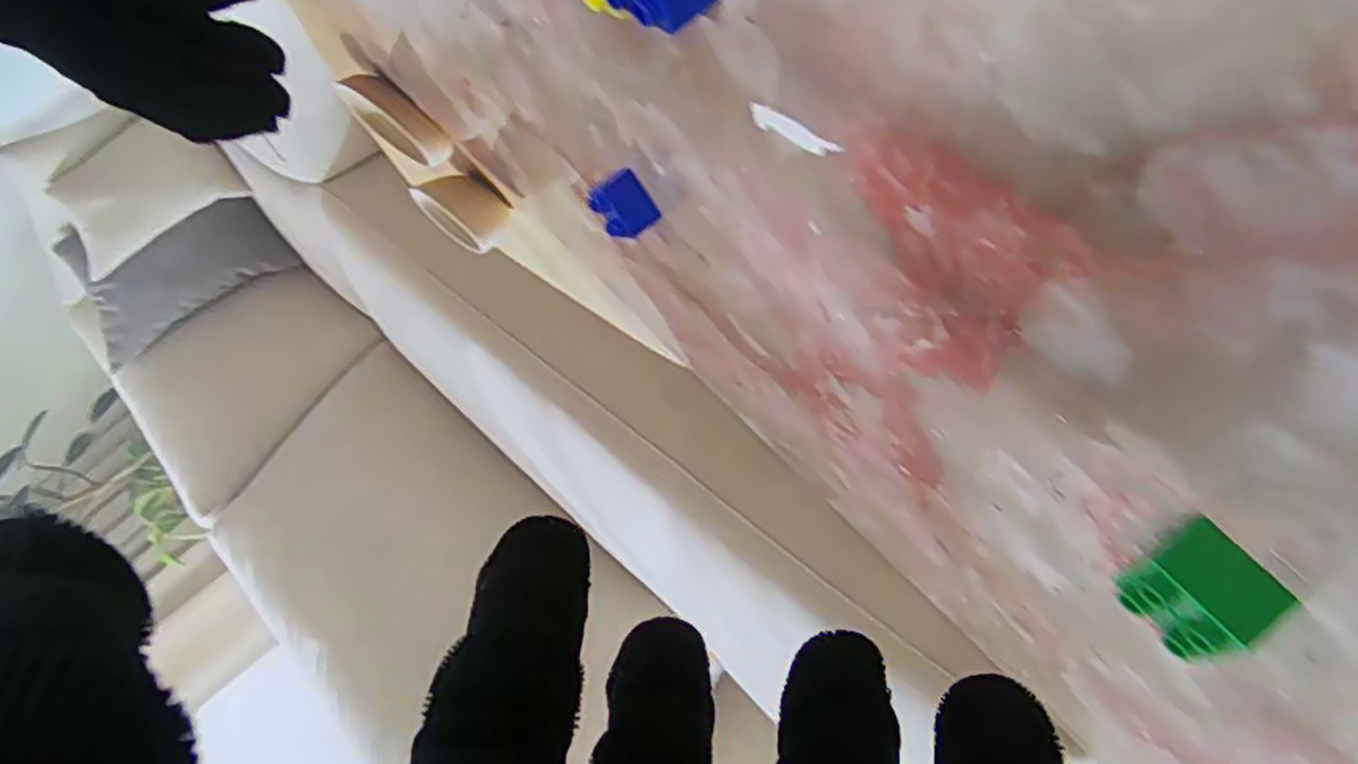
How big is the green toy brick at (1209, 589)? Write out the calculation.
Actual size ≈ 3.2 cm
Edge pixels: (1163, 637), (1246, 552)
Size in the image = √((1246 − 1163)² + (637 − 552)²) = 119 px
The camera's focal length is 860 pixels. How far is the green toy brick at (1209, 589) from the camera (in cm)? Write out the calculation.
Distance from the camera = focal length × actual size ÷ size in the image = 860 × 3.2 ÷ 119 = 23.1 cm
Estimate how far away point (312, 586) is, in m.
0.624
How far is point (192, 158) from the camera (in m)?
0.872
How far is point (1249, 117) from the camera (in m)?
0.142
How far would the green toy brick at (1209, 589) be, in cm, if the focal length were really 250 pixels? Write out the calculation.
Distance from the camera = focal length × actual size ÷ size in the image = 250 × 3.2 ÷ 119 = 6.7 cm
